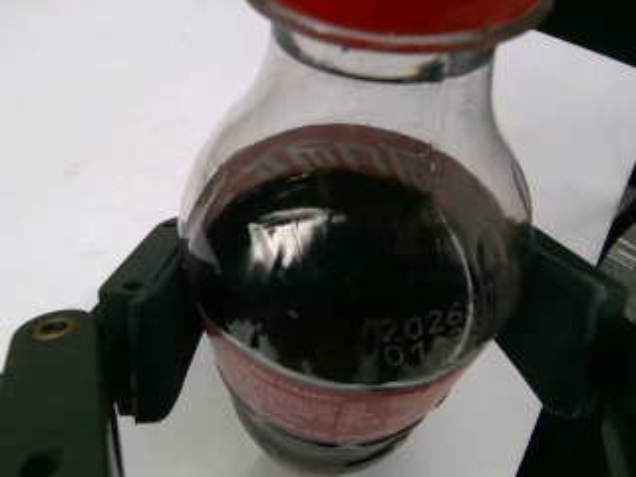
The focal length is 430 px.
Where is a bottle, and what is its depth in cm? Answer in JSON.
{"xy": [354, 227], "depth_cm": 6.5}
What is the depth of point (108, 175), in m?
0.26
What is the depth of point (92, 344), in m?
0.07
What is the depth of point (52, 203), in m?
0.24
